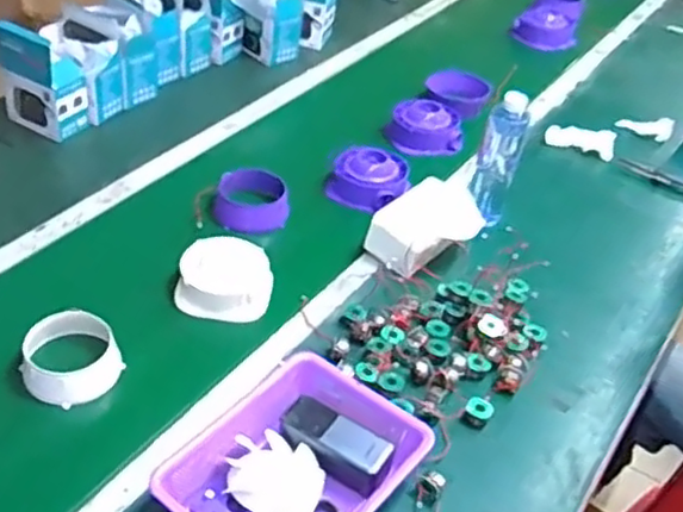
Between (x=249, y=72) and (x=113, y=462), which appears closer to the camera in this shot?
(x=113, y=462)

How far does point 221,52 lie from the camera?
161.8 centimetres

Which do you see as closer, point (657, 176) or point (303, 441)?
point (303, 441)

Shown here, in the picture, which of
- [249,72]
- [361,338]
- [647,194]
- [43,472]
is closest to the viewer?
[43,472]

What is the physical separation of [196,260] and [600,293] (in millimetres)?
613

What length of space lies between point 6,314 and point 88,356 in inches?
6.83

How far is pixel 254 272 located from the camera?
1.087 m

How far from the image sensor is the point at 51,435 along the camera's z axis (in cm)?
88.8

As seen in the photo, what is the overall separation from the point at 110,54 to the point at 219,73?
1.087 feet

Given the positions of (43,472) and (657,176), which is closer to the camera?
(43,472)

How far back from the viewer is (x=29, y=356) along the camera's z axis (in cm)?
93.2

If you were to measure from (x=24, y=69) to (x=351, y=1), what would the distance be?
3.702ft

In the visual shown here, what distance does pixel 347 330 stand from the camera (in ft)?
3.463

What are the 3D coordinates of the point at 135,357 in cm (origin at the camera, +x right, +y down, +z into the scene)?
(-27.7, 13.7, 99.2)

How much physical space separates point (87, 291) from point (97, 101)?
46.1cm

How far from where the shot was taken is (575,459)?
3.118 ft

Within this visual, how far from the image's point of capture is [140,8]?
1.421 meters

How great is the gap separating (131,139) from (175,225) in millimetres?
314

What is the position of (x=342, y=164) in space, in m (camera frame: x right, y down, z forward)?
(-0.002, -0.157, 1.321)

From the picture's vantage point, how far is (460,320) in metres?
1.069

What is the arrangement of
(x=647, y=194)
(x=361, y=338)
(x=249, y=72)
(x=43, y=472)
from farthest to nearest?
(x=249, y=72) > (x=647, y=194) > (x=361, y=338) > (x=43, y=472)

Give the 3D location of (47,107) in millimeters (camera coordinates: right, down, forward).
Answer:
(-524, -265, 1293)

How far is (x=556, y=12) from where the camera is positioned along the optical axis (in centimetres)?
192.5
